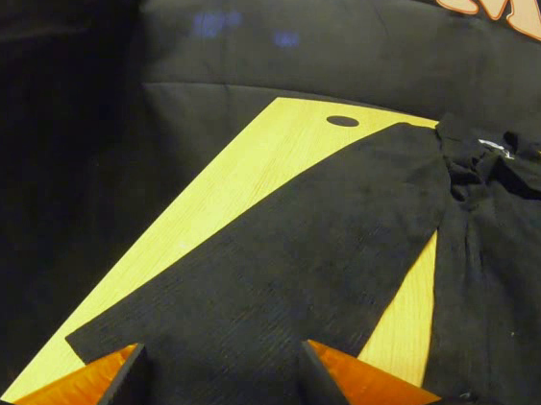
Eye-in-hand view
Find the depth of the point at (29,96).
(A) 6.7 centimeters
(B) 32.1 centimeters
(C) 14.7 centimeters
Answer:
B
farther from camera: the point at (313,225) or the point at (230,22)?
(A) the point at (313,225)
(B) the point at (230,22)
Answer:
B
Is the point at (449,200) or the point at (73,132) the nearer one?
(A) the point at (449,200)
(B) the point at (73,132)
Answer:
A
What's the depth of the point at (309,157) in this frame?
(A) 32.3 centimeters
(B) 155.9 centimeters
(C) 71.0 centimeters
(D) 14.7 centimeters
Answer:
A
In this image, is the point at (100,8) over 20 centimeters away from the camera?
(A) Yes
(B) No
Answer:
A
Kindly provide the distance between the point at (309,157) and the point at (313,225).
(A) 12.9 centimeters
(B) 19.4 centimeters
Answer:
A
